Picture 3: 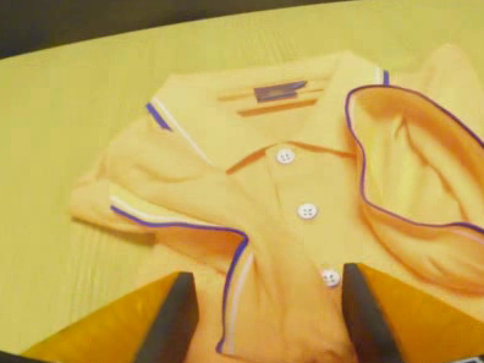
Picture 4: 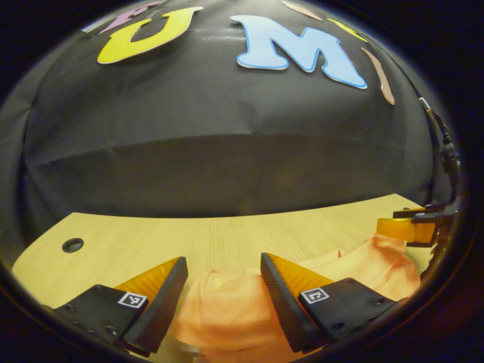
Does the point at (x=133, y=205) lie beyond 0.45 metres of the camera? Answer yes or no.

No

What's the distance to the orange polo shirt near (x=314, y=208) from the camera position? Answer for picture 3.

0.191 metres

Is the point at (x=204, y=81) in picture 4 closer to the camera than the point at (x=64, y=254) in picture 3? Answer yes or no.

No

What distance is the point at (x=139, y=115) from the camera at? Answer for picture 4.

0.254 metres

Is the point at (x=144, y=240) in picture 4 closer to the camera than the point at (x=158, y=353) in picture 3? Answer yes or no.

No

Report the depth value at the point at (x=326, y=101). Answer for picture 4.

0.285 metres

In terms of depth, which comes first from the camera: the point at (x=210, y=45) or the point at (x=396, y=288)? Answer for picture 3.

The point at (x=396, y=288)

